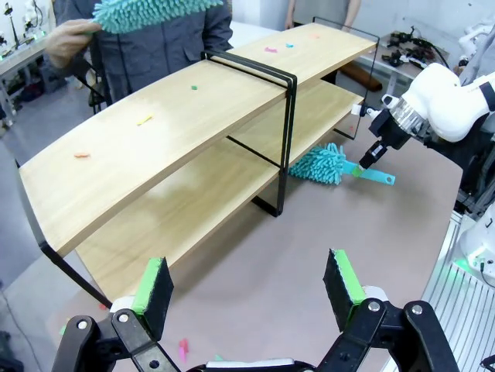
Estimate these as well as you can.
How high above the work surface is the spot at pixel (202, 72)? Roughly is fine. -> Its height is 0.34 m.
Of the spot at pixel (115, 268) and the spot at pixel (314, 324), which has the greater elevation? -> It's the spot at pixel (115, 268).
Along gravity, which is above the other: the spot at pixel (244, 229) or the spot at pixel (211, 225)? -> The spot at pixel (211, 225) is higher.
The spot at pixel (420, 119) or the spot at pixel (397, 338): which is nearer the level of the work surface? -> It's the spot at pixel (420, 119).
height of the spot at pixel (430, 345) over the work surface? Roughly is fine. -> It's 0.47 m up.
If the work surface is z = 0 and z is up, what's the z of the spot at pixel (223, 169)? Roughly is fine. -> Its height is 0.16 m.
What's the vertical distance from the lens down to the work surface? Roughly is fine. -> The camera is at 0.56 m.
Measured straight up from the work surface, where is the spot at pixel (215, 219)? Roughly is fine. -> Its height is 0.16 m.
